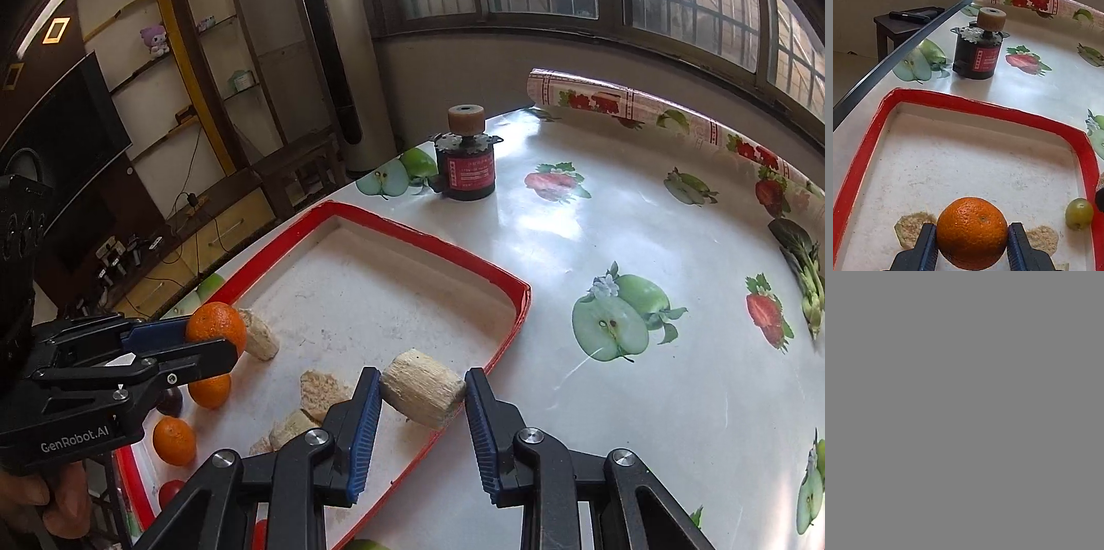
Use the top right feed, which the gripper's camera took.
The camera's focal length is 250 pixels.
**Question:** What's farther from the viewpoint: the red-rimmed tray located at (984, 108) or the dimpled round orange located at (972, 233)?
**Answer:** The red-rimmed tray

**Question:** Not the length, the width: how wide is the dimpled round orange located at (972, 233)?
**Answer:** 33 mm

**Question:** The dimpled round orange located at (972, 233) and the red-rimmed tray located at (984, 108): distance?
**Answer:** 156 mm

